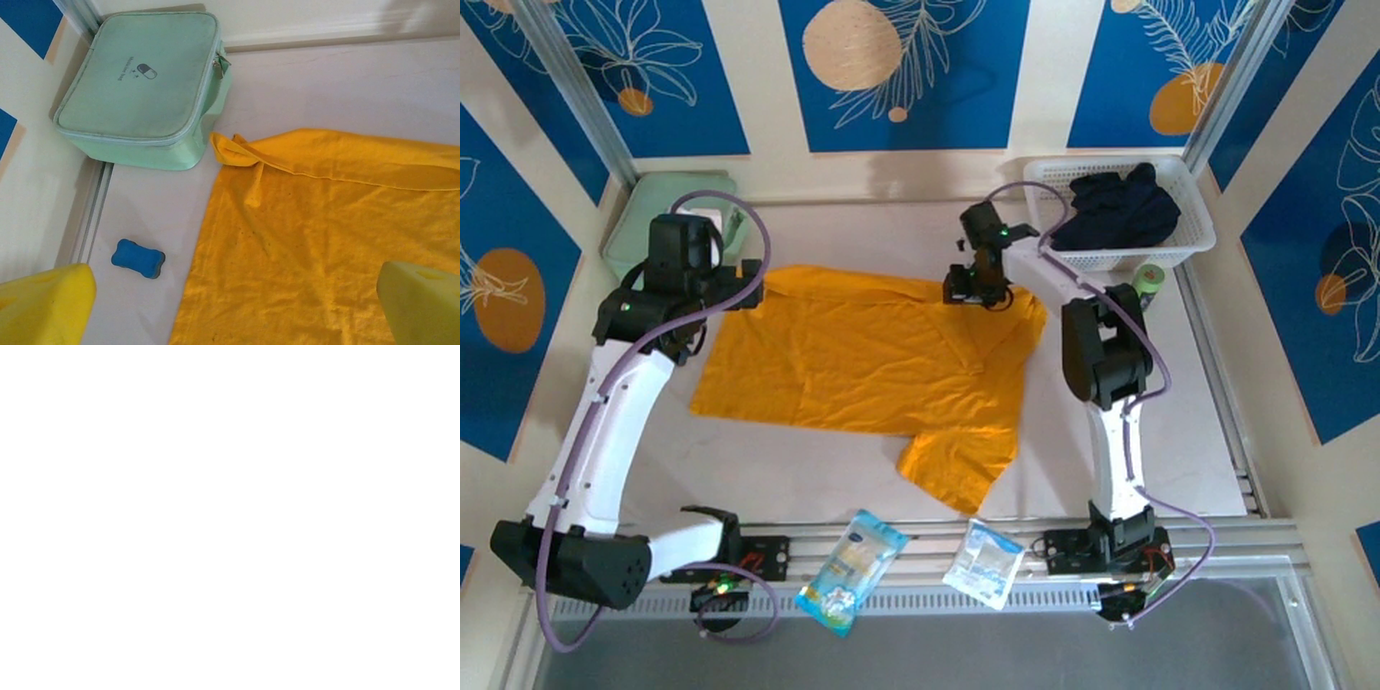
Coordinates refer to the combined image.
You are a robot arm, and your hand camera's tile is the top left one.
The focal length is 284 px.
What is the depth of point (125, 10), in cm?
49.2
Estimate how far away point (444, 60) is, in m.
0.457
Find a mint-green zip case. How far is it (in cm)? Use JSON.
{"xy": [144, 79], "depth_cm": 43.0}
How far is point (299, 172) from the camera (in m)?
0.412
